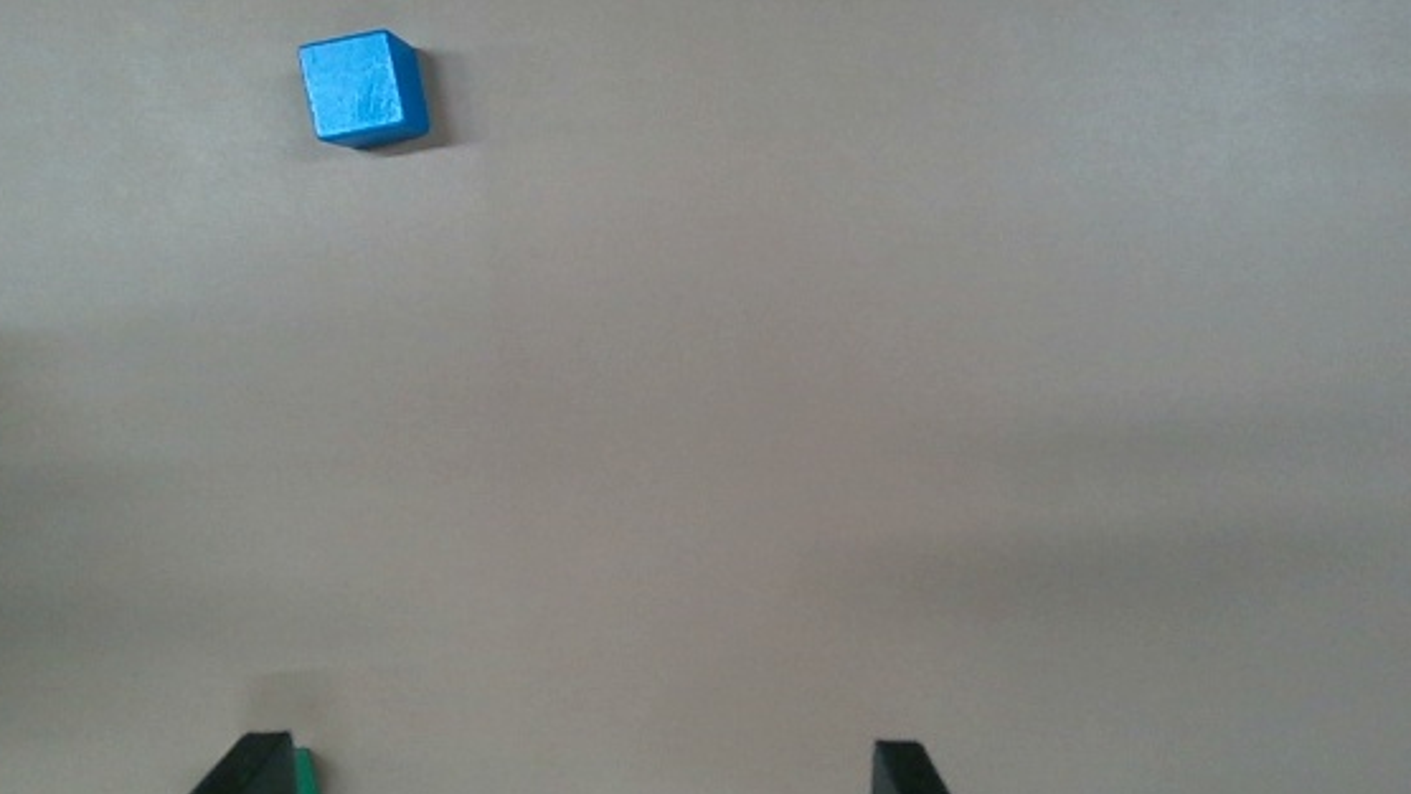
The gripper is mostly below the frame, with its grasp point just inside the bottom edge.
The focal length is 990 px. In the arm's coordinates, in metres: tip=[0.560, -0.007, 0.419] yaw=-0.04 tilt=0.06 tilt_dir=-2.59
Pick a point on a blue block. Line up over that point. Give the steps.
Blue block: pixel (361, 79)
Going straight down, the gripper lands at: (668, 402)
Error right in the picture ~ -0.155 m
Error up in the picture ~ 0.177 m
Picture right, in the arm's axes = (cos(yaw), sin(yaw)) = (cos(-0.04), sin(-0.04)) = (0.999, -0.040)
Picture up, in the arm's axes = (-sin(yaw), cos(yaw)) = (0.040, 0.999)
Move = error right * picture right + error up * picture up = -0.155 * (0.999, -0.040) + 0.177 * (0.040, 0.999) = (-0.148, 0.183) m
Goal = tip + move = (0.560, -0.007) + (-0.148, 0.183) = (0.412, 0.176) m
Length of the move = sqrt((-0.148)**2 + 0.183**2) = 0.235 m
Lined up already (within 0.02 m)? 0.235 >= 0.02, so no
